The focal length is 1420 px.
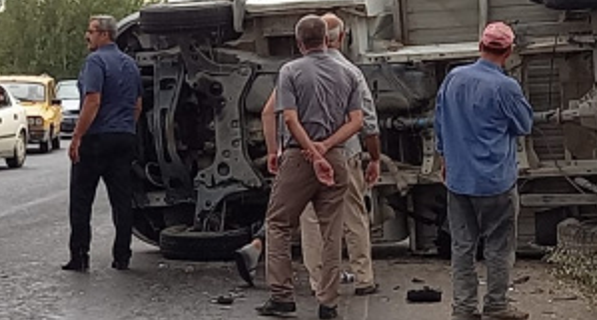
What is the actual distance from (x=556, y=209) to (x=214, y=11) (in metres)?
3.00

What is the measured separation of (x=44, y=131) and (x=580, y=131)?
22.6 meters

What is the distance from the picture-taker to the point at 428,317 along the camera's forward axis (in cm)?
855

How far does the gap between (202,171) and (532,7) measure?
111 inches

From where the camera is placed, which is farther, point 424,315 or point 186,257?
point 186,257

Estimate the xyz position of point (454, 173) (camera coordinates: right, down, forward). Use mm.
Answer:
(905, 75, 8240)

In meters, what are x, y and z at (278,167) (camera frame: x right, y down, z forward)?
(-0.12, 0.04, 8.73)

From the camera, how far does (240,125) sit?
1082 centimetres

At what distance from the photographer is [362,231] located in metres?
9.41

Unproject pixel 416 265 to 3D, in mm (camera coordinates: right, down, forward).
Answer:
(896, 797, 10799)

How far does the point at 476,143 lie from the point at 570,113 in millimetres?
2511

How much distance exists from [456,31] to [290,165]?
2.82 meters

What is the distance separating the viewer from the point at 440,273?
10405 millimetres

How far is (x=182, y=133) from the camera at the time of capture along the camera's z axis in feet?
36.9

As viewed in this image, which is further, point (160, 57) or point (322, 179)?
point (160, 57)

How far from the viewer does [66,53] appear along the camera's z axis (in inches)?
2827

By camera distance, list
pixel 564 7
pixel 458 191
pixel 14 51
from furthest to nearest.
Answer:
1. pixel 14 51
2. pixel 564 7
3. pixel 458 191

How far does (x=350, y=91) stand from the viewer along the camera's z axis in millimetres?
8611

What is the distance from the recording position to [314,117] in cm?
851

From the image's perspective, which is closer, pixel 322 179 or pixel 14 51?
pixel 322 179

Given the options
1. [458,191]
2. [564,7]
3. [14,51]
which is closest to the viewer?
[458,191]

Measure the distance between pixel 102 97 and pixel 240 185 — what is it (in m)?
1.25

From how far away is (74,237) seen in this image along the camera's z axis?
10.6 m
